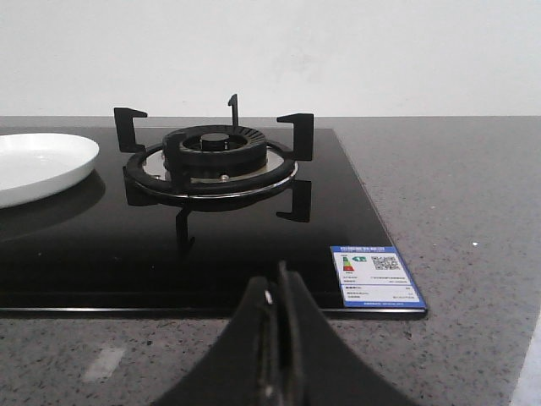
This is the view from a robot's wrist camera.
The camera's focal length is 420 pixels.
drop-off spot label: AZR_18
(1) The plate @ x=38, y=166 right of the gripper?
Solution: no
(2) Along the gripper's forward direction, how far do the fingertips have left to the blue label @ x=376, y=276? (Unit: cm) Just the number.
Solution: 13.6
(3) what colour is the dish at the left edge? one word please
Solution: white
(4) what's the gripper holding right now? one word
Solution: nothing
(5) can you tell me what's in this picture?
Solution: a black glass gas cooktop with a burner and an energy sticker sits in a speckled grey countertop, with part of a white dish on the left.
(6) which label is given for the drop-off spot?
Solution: the drop-off spot is labelled AZR_18.
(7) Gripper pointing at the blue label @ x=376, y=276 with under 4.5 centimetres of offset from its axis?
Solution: no
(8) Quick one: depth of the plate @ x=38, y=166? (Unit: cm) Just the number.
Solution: 44.8
